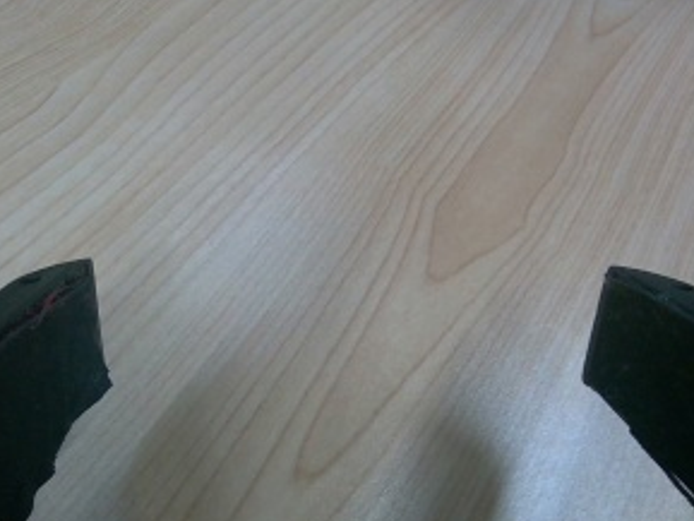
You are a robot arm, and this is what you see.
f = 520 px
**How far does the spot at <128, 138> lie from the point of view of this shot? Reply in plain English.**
About 15.1 cm from the camera.

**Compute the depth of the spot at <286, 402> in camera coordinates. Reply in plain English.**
Around 11.6 cm.

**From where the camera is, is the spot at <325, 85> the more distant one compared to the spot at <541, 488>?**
yes

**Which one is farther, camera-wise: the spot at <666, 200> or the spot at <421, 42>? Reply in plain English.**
The spot at <421, 42>.

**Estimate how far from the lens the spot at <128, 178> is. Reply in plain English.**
It's 14.3 cm away.

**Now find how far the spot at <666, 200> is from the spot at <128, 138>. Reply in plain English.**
About 16.0 cm.

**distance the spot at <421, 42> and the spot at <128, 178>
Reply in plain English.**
Best guess: 11.4 cm.

